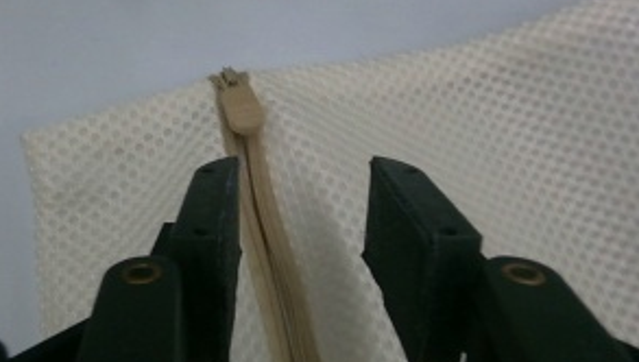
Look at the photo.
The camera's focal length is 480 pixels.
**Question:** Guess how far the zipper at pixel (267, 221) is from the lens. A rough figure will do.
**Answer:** 14 cm

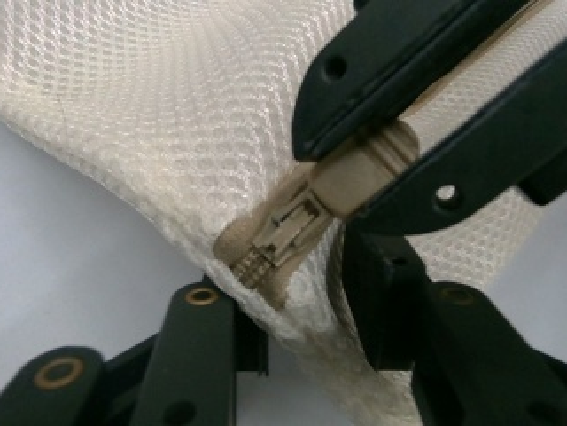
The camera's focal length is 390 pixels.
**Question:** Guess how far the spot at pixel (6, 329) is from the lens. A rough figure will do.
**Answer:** 9 cm

